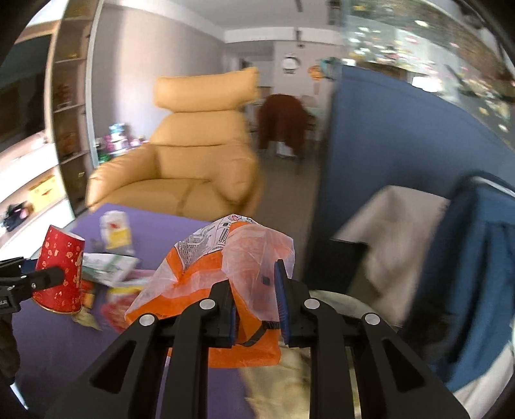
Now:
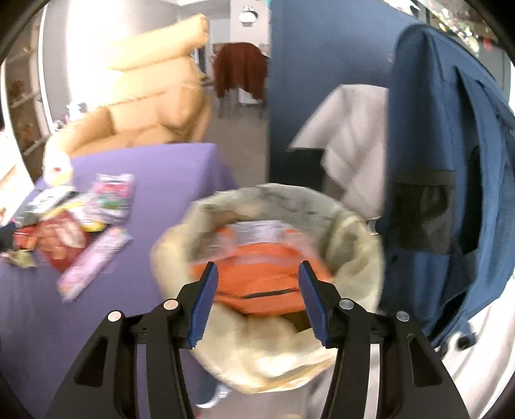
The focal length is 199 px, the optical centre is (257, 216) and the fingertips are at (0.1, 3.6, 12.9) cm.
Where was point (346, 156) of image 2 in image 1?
[385, 264]
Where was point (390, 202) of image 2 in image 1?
[410, 319]
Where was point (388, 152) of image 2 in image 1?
[419, 281]
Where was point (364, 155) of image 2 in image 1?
[401, 273]
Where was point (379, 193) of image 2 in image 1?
[405, 308]
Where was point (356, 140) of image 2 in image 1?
[397, 252]
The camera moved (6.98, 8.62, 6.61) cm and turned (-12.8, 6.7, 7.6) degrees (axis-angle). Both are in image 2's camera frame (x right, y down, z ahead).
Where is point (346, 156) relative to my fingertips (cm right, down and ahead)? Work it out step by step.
Match in image 1: (385, 264)
Lens distortion: too large to triangulate
Estimated depth: about 29.0 cm
Right of the camera: about 14.4 cm
Down from the camera: about -9.7 cm
Offset = (right, down, depth) - fingertips = (14.4, -9.7, 29.0) - (0.1, 3.6, 12.9) = (14.3, -13.3, 16.1) cm
Would closing now pinch that exact spot? no
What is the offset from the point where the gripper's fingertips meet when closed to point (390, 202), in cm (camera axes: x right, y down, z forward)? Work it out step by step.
Match in image 1: (410, 319)
Lens distortion: too large to triangulate
Estimated depth: about 18.9 cm
Right of the camera: about 15.0 cm
Down from the camera: about -1.7 cm
Offset = (right, down, depth) - fingertips = (15.0, -1.7, 18.9) - (0.1, 3.6, 12.9) = (14.9, -5.3, 6.0) cm
Would closing now pinch that exact spot? no
